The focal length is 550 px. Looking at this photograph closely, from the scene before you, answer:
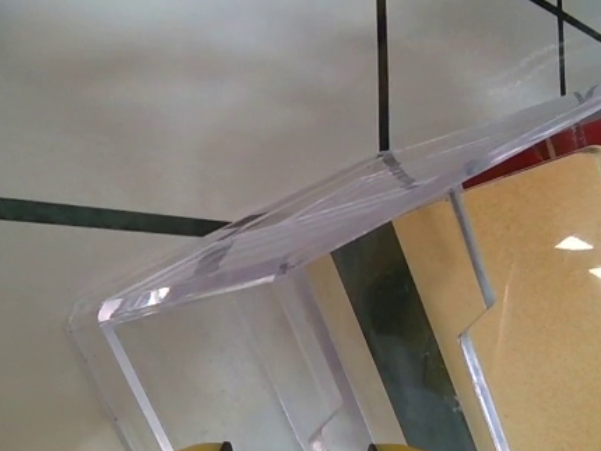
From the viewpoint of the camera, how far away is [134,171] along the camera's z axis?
0.112 m

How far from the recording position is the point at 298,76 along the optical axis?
14.1cm

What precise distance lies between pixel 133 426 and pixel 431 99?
12.5 cm

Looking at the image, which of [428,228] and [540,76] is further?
[540,76]

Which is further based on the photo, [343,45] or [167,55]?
[343,45]

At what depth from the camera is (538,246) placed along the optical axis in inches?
3.79

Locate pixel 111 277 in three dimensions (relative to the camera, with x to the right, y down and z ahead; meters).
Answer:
(-0.037, 0.010, 0.105)

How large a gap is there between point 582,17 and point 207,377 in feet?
0.721

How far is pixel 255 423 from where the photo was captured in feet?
0.391

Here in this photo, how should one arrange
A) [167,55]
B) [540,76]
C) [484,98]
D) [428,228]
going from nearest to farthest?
1. [428,228]
2. [167,55]
3. [484,98]
4. [540,76]

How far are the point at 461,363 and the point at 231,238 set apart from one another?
5.5cm

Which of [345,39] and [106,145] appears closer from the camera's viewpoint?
[106,145]

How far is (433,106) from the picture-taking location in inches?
6.76

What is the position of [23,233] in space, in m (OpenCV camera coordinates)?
(-0.049, 0.001, 0.097)

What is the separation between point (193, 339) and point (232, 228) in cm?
2.6

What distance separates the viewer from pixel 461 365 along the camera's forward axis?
9.9 centimetres

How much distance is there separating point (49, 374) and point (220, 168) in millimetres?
55

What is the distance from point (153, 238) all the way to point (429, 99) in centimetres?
9.9

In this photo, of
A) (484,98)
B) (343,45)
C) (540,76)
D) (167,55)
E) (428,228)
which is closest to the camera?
(428,228)

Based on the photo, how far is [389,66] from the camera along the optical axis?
0.161m

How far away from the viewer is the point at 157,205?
0.114 meters

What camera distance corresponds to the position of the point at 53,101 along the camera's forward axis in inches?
4.09

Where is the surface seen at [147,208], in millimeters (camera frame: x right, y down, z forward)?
(-31, -3, 112)
